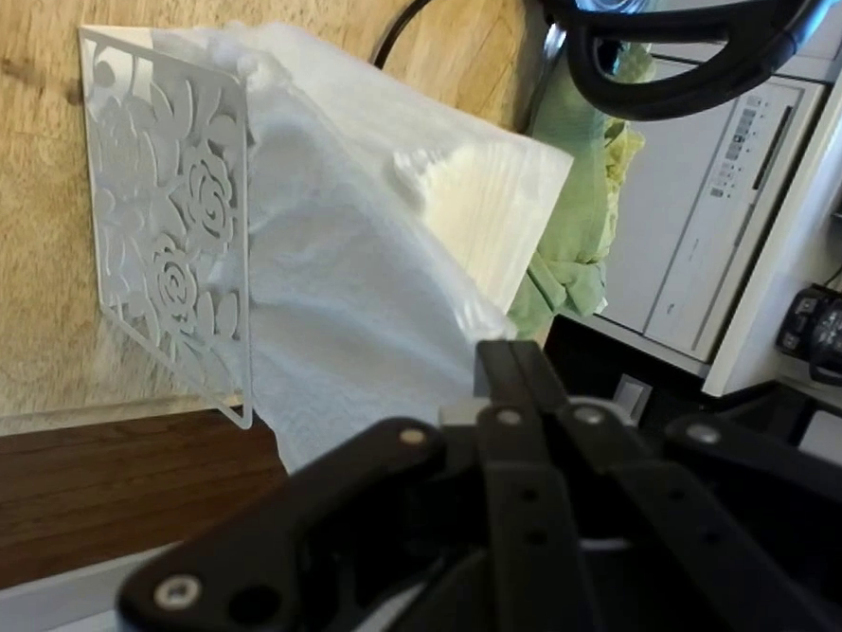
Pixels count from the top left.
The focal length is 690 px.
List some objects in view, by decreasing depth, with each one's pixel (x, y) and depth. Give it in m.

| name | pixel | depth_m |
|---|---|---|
| white dishwasher | [697, 205] | 1.578 |
| green cloth | [565, 273] | 0.655 |
| white metal napkin holder | [167, 135] | 0.288 |

